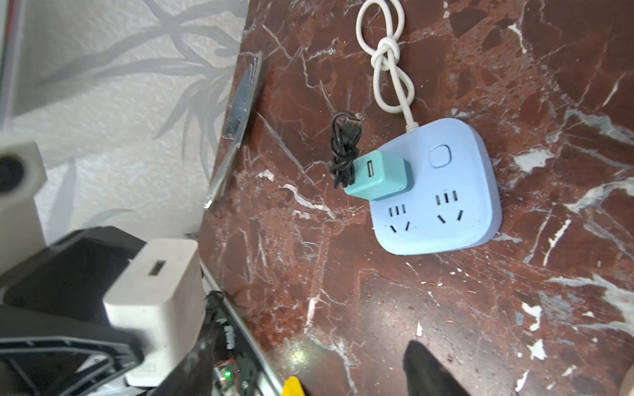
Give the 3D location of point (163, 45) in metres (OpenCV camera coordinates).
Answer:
(-0.319, -0.294, 0.550)

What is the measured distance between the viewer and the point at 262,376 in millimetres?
406

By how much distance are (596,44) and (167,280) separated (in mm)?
298

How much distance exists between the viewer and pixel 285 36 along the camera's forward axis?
448 millimetres

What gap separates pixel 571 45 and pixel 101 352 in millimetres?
332

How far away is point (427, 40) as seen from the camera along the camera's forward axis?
0.271 metres

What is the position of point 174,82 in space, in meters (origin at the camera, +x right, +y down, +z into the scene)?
(-0.312, -0.236, 0.581)

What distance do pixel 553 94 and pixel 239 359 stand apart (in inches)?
19.39

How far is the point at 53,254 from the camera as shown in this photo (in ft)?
0.540

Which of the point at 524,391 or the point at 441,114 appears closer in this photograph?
the point at 524,391

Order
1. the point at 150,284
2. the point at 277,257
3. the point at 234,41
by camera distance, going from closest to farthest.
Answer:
the point at 150,284 → the point at 277,257 → the point at 234,41

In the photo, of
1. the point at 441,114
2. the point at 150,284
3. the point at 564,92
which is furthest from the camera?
the point at 441,114

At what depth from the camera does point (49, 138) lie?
1.579ft

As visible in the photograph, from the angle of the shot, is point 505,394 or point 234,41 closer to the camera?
point 505,394

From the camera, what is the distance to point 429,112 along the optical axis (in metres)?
0.264

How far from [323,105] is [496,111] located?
20.4 centimetres

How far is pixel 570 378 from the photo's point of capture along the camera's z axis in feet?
0.594

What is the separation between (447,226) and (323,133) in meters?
0.204

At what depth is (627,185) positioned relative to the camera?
17.2cm

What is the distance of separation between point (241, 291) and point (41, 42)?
1.701 feet

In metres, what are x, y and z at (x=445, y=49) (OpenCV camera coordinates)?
(0.119, -0.129, 0.258)

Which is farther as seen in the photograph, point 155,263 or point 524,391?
point 524,391

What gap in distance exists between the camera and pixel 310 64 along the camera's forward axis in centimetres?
39.6
